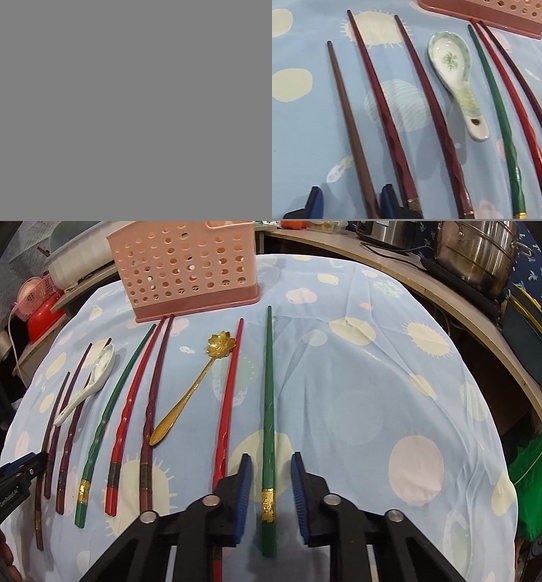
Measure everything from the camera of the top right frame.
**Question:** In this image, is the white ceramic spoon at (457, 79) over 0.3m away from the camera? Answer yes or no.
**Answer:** No

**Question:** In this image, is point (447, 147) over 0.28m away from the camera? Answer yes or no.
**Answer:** No

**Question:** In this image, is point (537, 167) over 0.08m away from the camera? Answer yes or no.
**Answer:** Yes

